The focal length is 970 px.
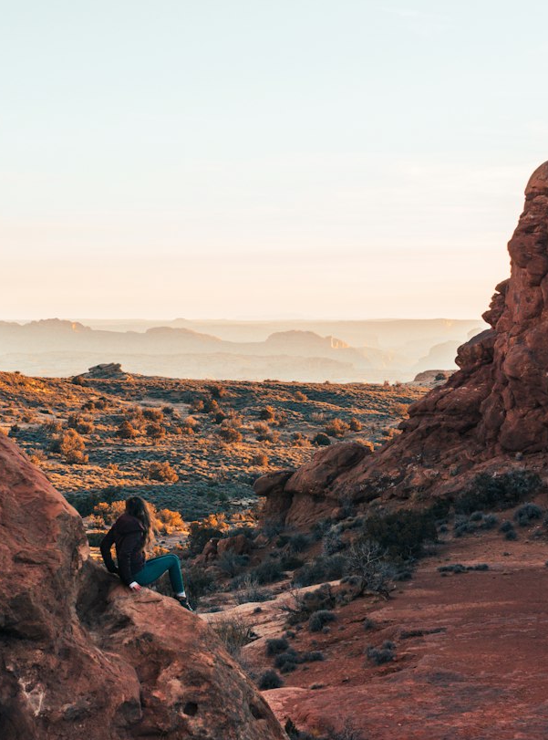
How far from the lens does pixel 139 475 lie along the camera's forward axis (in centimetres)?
5306

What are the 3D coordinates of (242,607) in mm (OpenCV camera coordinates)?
(-898, 6872, 28206)

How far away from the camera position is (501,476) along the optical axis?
3394cm

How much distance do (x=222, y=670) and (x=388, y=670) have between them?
1278 cm

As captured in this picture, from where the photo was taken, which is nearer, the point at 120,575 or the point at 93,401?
the point at 120,575

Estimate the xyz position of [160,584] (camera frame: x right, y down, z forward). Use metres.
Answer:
(-3.05, 5.75, 26.08)

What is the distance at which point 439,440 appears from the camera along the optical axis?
38488mm

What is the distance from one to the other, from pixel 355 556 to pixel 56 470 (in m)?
24.9

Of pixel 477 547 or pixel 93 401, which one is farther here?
pixel 93 401

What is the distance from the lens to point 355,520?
3520 cm

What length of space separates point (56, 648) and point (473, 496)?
90.1ft

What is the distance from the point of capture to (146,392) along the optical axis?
259 feet

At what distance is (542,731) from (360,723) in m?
3.12

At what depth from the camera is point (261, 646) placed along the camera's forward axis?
23896mm

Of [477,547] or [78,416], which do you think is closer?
[477,547]

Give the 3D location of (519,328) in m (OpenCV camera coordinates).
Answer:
(9.20, -1.57, 36.51)

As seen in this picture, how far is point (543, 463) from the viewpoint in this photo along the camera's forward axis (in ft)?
112

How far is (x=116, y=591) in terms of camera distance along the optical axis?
28.5 ft

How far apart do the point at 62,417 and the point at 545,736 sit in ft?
175

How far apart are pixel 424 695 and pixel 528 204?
23211mm

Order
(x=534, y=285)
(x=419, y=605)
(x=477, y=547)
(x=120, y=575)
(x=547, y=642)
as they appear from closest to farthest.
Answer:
(x=120, y=575), (x=547, y=642), (x=419, y=605), (x=477, y=547), (x=534, y=285)

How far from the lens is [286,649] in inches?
911

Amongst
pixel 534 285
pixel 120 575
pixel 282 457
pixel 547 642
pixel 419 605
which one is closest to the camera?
pixel 120 575
